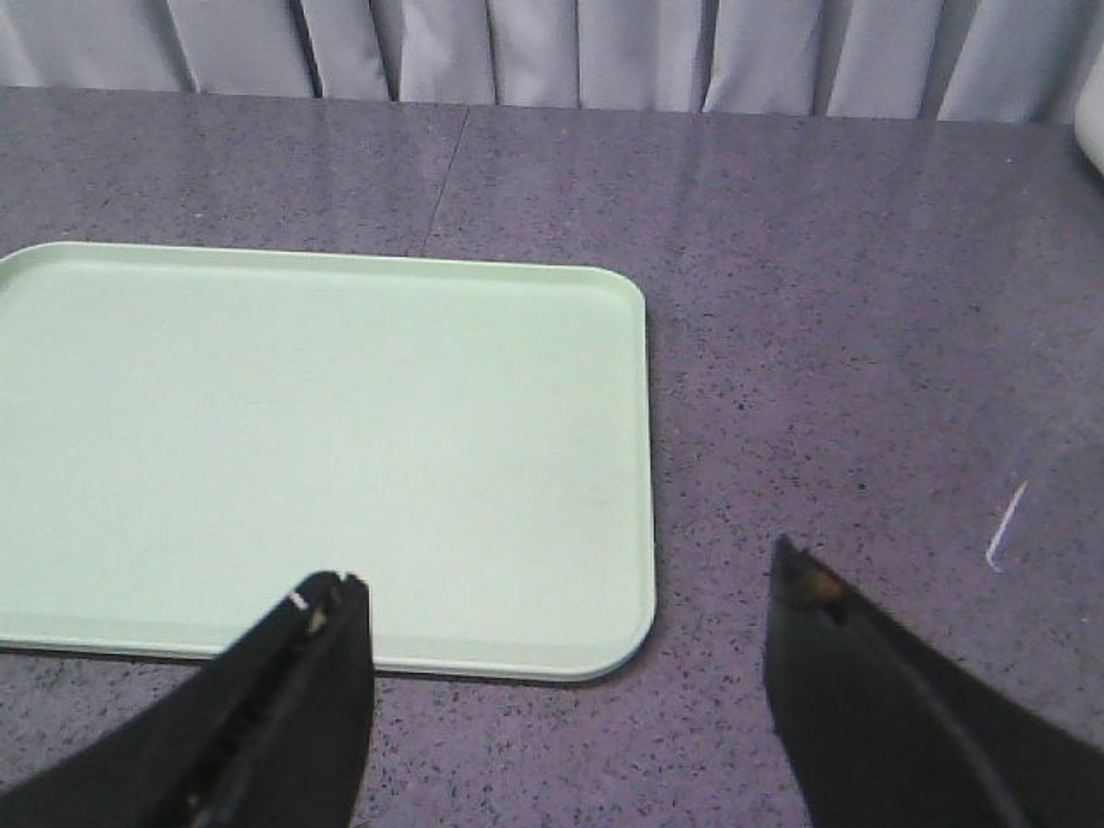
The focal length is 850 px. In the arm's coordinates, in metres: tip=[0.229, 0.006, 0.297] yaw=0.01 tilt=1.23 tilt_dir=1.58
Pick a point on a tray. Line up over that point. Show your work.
Tray: at (232, 423)
Where the gripper would land: below the image
Offset right in the image ≈ -0.162 m
Offset up in the image ≈ 0.241 m
Image right, in the arm's axes = (cos(yaw), sin(yaw)) = (cos(0.01), sin(0.01)) = (1.000, 0.010)
Image up, in the arm's axes = (-sin(yaw), cos(yaw)) = (-0.010, 1.000)
Move = offset right × image right + offset up × image up = -0.162 × (1.000, 0.010) + 0.241 × (-0.010, 1.000) = (-0.164, 0.239) m
Goal = tip + move = (0.229, 0.006) + (-0.164, 0.239) = (0.065, 0.245) m
Distance to move = √((-0.164)² + 0.239²) = 0.290 m
Lined up before moving (within 0.02 m)? 0.290 ≥ 0.02, so no
